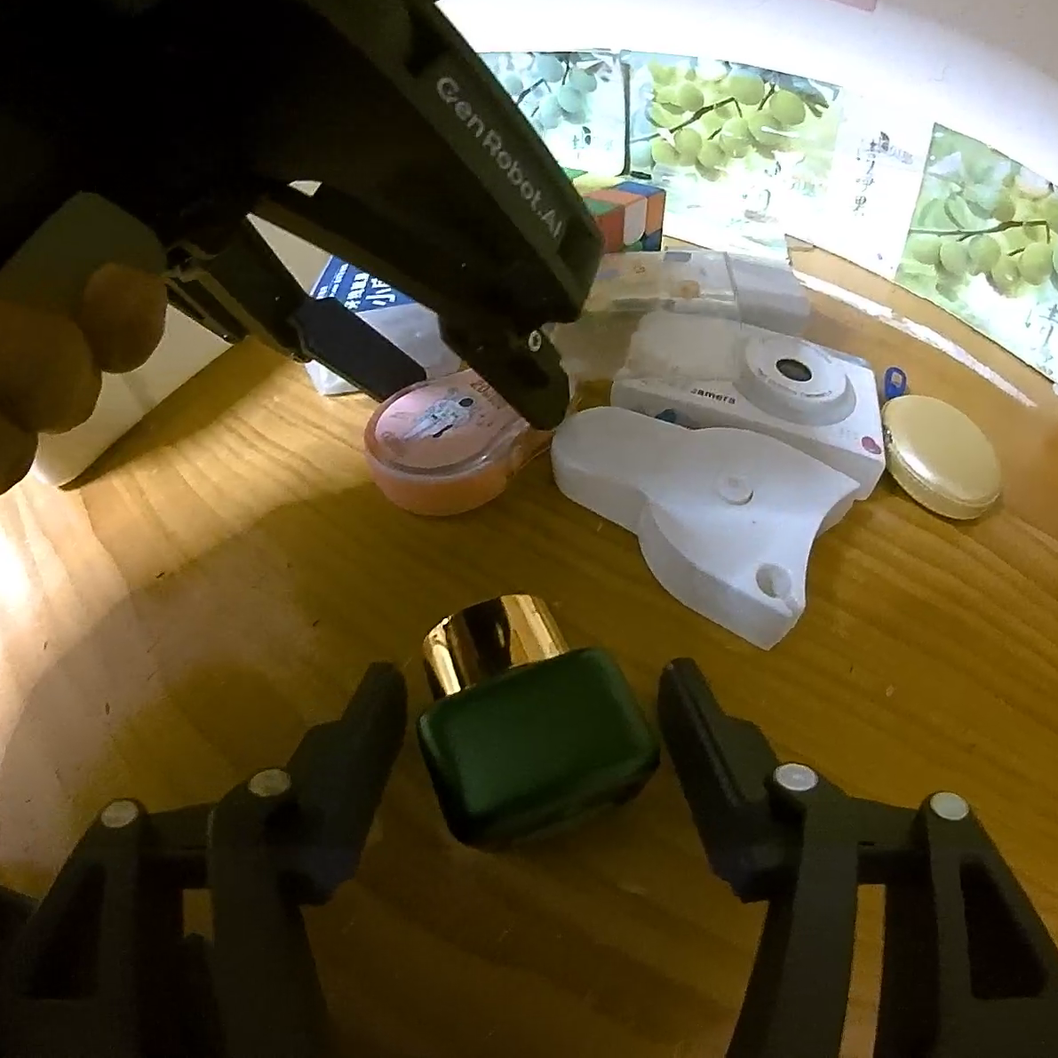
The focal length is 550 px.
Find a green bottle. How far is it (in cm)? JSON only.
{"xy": [540, 757], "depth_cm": 8.2}
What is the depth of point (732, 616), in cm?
12.8
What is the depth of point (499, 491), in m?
0.158
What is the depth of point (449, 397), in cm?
16.3
